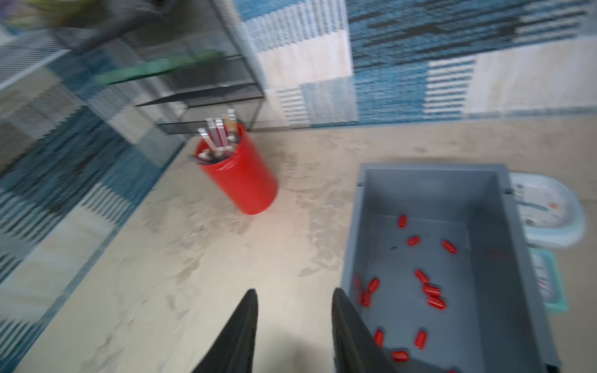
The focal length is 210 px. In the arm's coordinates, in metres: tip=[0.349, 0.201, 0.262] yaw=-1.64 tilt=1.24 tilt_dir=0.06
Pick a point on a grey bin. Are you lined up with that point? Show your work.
Grey bin: at (490, 333)
Going straight down, the gripper lands at: (360, 363)
Error right in the image ≈ 0.142 m
Error up in the image ≈ 0.019 m
Image right, in the arm's axes = (cos(yaw), sin(yaw)) = (cos(-1.64), sin(-1.64)) = (-0.069, -0.998)
Image up, in the arm's axes = (-sin(yaw), cos(yaw)) = (0.998, -0.069)
Move = error right × image right + error up × image up = 0.142 × (-0.069, -0.998) + 0.019 × (0.998, -0.069) = (0.009, -0.143) m
Target = tip + move = (0.349, 0.201) + (0.009, -0.143) = (0.358, 0.058) m
Distance to move = √(0.009² + (-0.143)²) = 0.143 m
Lined up (within 0.02 m)? 0.143 ≥ 0.02, so no
